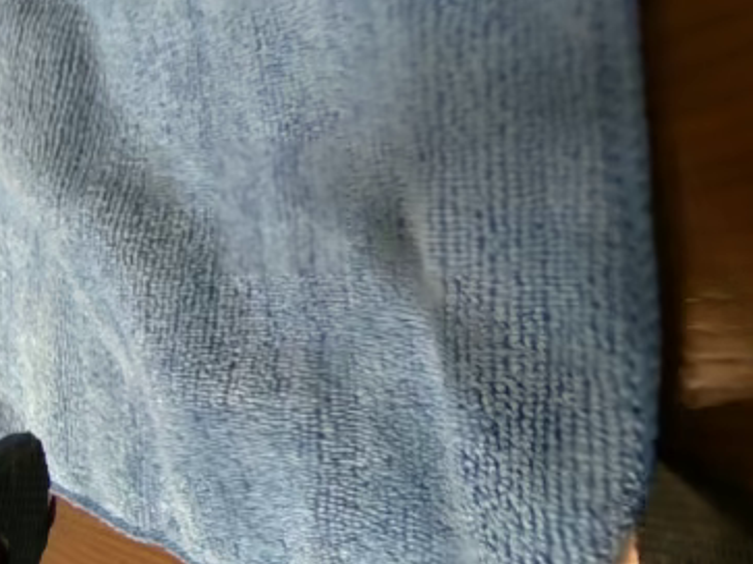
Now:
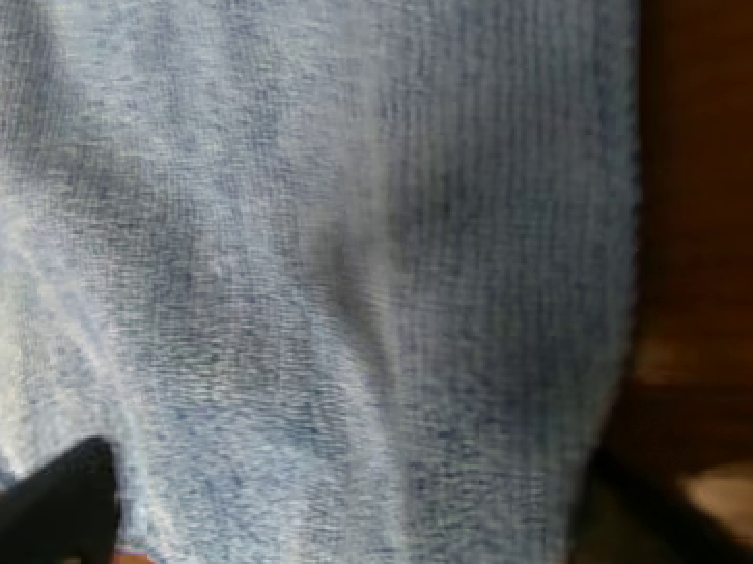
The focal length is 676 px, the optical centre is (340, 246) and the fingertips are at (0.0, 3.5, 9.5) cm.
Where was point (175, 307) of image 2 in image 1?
[198, 317]
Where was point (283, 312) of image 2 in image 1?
[299, 326]
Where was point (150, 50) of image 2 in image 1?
[183, 81]
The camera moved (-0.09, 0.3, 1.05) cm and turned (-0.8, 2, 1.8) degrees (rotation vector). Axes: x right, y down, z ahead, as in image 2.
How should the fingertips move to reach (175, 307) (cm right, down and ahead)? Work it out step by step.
Match in image 1: (198, 317)
Lens distortion: small
Without the rotation = (198, 317) rotated by (0.8, -2, -1.8) degrees = (176, 313)
Parallax in y = 313 - 307 = 6 px, too small to triangulate
Estimated depth ≈ 13.7 cm
Right of the camera = (x - centre x) × depth / focal length = (175 - 340) × 13.7 / 676 = -3.3 cm
Down from the camera = (y - centre y) × depth / focal length = (307 - 246) × 13.7 / 676 = 1.2 cm
From the fingertips = (right, down, depth) - fingertips = (-3.3, 1.2, 13.7) - (0.0, 3.5, 9.5) = (-3.3, -2.3, 4.2) cm
Between the fingers? no
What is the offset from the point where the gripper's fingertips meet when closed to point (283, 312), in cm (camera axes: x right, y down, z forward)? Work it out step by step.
Match in image 1: (299, 326)
Lens distortion: small
Without the rotation = (299, 326) rotated by (0.8, -2, -1.8) degrees = (278, 318)
Parallax in y = 318 - 312 = 6 px, too small to triangulate
Estimated depth ≈ 12.1 cm
Right of the camera = (x - centre x) × depth / focal length = (283 - 340) × 12.1 / 676 = -1.0 cm
Down from the camera = (y - centre y) × depth / focal length = (312 - 246) × 12.1 / 676 = 1.2 cm
From the fingertips = (right, down, depth) - fingertips = (-1.0, 1.2, 12.1) - (0.0, 3.5, 9.5) = (-1.0, -2.3, 2.6) cm
Between the fingers? no
